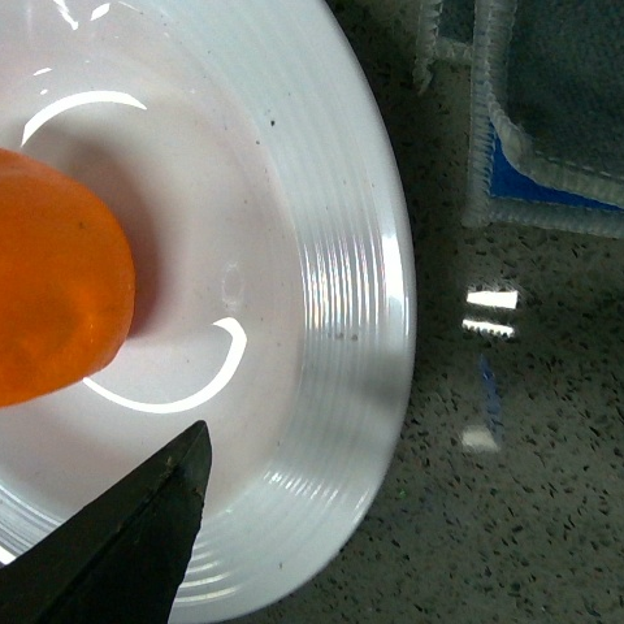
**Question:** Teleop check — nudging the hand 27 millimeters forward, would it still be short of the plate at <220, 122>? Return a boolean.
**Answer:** True

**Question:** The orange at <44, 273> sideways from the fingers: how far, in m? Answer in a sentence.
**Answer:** To line the gripper up with the orange at <44, 273>, it needs to move 0.086 meters left.

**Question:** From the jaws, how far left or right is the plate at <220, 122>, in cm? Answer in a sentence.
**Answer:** The lateral shift required before the jaws line up with the plate at <220, 122> is 4.7 centimeters left.

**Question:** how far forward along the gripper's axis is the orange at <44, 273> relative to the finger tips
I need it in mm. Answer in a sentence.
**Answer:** Moving straight along its axis, the tool tip reaches the level of the orange at <44, 273> after 36 millimeters.

